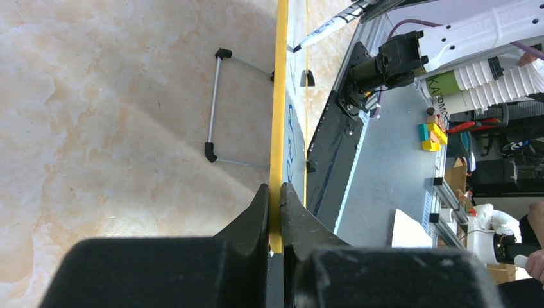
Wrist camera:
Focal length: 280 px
I'm trying to figure out if the spot at (357,144) or the spot at (487,73) is closer to the camera. Which?
Answer: the spot at (357,144)
farther from camera: the spot at (310,13) than the spot at (119,171)? True or false?
Answer: true
If I'm looking through this camera, how far away is the spot at (199,136)?
Answer: about 34.0 centimetres
What depth would a depth sensor at the camera report for the spot at (130,157)?
Answer: about 28.5 centimetres
the camera and the spot at (434,62) more than 30 centimetres apart? True or false?
Answer: true
